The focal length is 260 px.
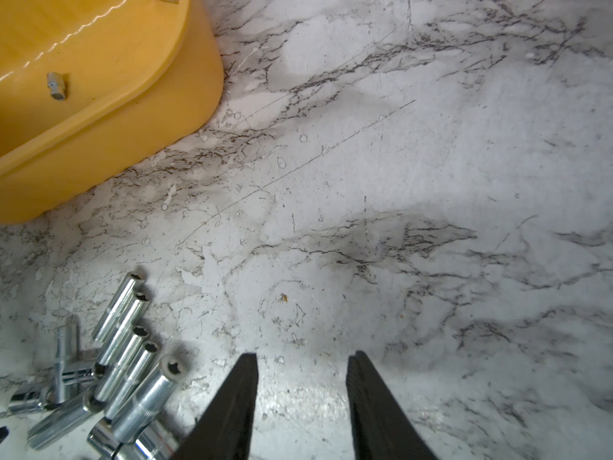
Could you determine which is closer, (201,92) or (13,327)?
(201,92)

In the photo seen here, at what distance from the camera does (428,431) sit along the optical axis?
0.14 meters

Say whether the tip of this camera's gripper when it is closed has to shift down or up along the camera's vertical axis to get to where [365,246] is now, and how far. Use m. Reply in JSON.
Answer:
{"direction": "up", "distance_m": 0.039}

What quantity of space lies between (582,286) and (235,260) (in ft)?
0.66

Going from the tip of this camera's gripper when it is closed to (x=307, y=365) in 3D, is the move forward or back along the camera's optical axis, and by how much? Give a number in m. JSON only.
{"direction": "forward", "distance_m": 0.063}

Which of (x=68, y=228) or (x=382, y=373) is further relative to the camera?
(x=68, y=228)

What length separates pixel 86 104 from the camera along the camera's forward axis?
0.21 metres

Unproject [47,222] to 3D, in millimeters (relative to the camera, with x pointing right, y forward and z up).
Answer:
(-212, 207, 5)

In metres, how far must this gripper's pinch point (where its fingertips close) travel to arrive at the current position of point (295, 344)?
0.07

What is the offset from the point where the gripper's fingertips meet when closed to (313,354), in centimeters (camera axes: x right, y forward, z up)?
(0.5, 6.3, -2.2)

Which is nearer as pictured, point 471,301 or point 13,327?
point 471,301

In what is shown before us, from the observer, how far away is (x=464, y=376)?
0.14 m

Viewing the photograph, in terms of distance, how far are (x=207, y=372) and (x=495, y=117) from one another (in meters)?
0.24

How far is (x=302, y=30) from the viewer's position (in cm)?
18.8

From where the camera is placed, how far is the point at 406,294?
0.508 ft

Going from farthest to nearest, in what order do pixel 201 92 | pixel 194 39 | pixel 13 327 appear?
pixel 13 327 → pixel 201 92 → pixel 194 39

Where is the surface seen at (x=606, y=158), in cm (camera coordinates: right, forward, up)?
(16.9, 14.7, 3.8)

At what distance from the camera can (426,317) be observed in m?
0.15

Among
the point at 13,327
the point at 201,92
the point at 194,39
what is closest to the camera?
the point at 194,39

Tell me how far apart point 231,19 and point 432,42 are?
152 mm

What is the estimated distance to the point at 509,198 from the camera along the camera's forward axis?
0.15 meters

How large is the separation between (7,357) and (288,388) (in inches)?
8.83

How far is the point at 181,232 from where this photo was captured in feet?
0.61

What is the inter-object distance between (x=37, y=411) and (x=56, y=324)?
52mm

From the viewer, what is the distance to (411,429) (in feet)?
0.21

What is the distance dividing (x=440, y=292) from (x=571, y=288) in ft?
0.22

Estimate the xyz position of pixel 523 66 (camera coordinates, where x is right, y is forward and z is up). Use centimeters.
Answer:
(13.6, 16.0, 9.5)
